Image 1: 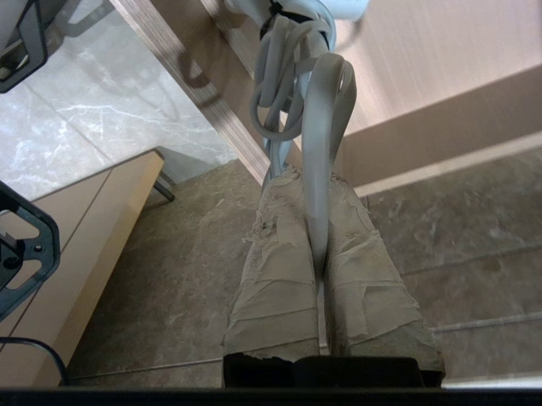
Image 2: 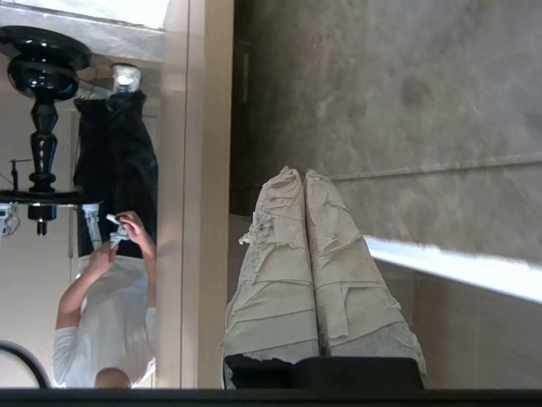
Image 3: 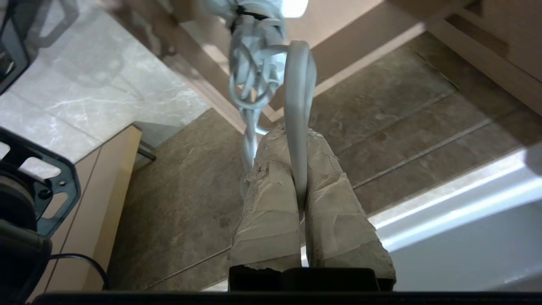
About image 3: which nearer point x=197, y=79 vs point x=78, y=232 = point x=197, y=79
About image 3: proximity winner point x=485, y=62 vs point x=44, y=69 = point x=485, y=62
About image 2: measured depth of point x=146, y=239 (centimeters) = 118.4
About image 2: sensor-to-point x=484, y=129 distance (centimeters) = 23.0
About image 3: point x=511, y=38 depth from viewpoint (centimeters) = 35.5
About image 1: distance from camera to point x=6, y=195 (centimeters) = 29.6
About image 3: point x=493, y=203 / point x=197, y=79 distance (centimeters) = 48.8
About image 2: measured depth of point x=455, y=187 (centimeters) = 25.3
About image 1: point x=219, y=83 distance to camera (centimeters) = 32.8
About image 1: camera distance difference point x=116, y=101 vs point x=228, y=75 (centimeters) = 52.4
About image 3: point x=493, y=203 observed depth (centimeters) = 42.2
